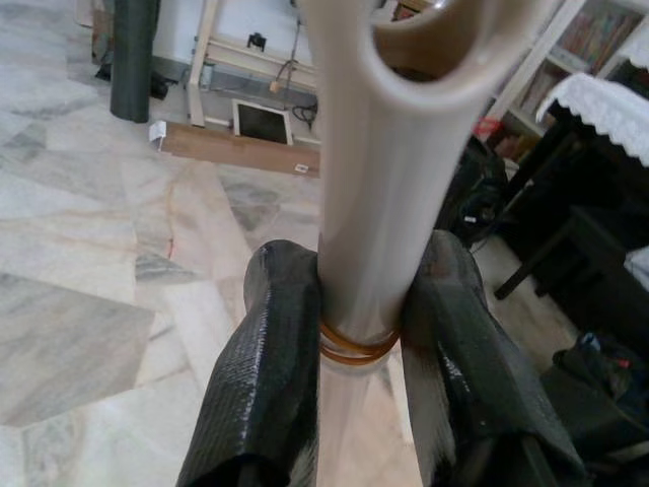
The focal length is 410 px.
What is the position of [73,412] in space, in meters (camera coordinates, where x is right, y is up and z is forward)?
(-0.498, -0.327, 0.791)

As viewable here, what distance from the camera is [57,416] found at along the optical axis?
77.7cm

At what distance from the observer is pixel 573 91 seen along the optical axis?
1.484m

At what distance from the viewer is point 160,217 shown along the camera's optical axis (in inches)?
48.29

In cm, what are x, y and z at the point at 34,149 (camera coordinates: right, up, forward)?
(-88.6, 28.1, 122.3)

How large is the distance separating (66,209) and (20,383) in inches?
19.64

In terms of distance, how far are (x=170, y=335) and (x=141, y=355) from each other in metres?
0.081

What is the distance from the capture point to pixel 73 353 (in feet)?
2.834

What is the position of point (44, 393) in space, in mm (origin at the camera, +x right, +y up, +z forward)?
(-558, -292, 795)

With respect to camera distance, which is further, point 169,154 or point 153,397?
point 169,154

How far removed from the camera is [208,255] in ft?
3.911

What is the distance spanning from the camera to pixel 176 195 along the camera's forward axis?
132.1 centimetres

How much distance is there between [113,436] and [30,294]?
0.381m

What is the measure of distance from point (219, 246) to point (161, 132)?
19.05 inches

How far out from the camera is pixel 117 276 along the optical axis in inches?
40.44

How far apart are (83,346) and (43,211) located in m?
0.430

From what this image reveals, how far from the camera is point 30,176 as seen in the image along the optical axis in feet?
3.766

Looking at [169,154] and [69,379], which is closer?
[69,379]

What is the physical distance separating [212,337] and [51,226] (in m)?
0.514

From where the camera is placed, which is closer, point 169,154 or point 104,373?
point 104,373

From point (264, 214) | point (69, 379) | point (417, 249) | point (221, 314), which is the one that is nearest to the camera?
point (417, 249)

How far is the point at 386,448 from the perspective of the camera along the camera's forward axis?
97.9cm

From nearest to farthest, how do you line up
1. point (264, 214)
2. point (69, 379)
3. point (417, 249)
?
1. point (417, 249)
2. point (69, 379)
3. point (264, 214)
